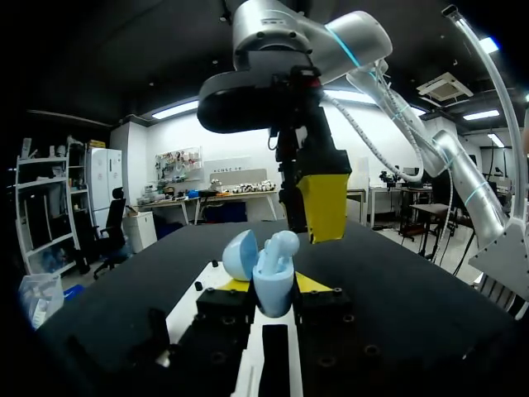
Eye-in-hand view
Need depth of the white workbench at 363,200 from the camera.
approx. 2277 millimeters
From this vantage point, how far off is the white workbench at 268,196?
approx. 2612 millimeters
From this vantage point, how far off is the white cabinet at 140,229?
approx. 2011 millimeters
